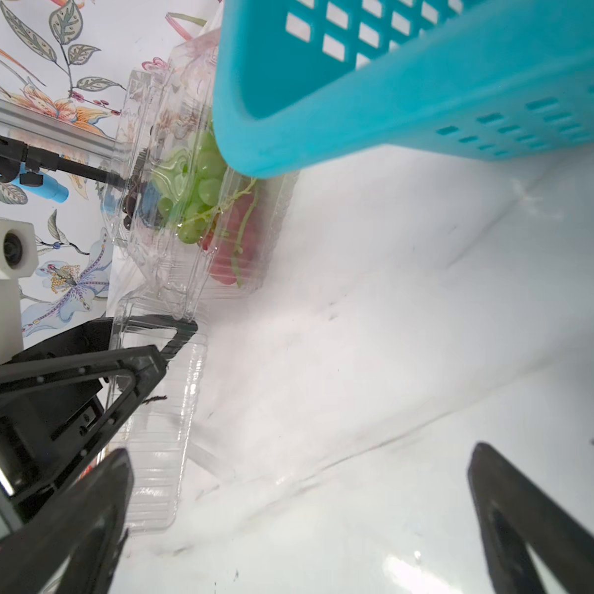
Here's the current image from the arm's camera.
Question: If the gripper moves 0.2m in the direction it points, is it still short of the container seen at (198, 217), or not? True or false?
Answer: False

Question: What vertical offset, in the gripper frame, lies between the teal basket seen at (350, 79) and the gripper's approach axis in m? Use signs: + is up.
Answer: 0.092

Question: In the left-right direction, how far is the teal basket seen at (350, 79) from the fingers in m? Use signs: + is right.
Answer: 0.010

Question: What's the horizontal offset of the container seen at (198, 217) from the tool tip in this view in m? Positive means right.
Answer: -0.067

Question: What's the remaining forward stroke to the teal basket seen at (350, 79) in m?
Answer: 0.015

Question: Teleop question: on the wrist feed, do I drive up or down to aim at the container seen at (198, 217)?
Answer: up

